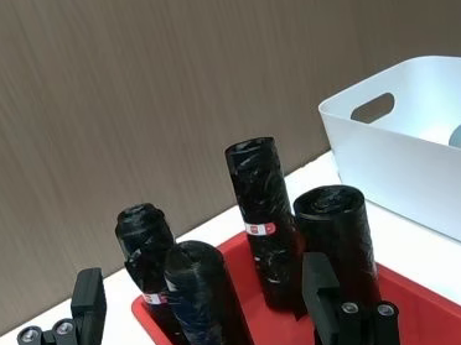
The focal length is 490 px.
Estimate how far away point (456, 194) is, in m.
0.449
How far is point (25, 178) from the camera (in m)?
0.545
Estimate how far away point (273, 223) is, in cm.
43.8
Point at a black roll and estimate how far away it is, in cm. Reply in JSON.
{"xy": [203, 299], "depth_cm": 30.3}
